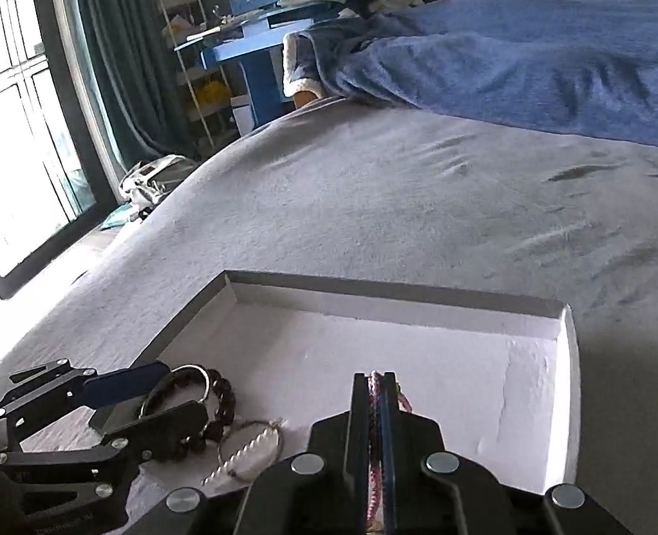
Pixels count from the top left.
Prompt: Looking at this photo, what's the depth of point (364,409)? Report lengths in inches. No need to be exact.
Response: 4

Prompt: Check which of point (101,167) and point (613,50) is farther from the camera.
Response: point (101,167)

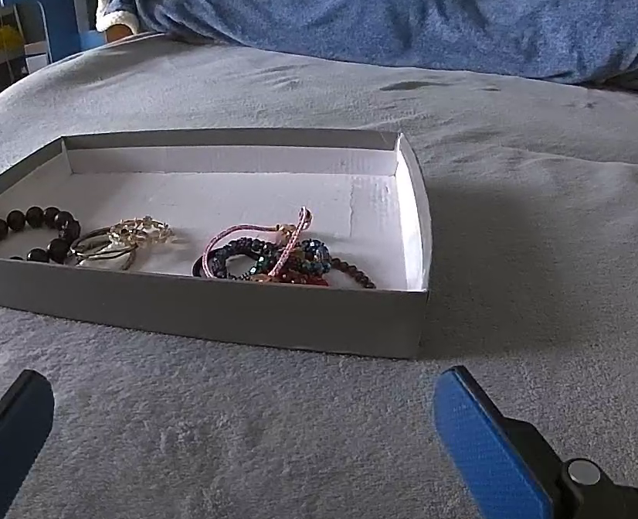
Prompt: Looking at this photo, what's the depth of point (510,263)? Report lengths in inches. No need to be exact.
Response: 11

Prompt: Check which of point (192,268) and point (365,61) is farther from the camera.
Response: point (365,61)

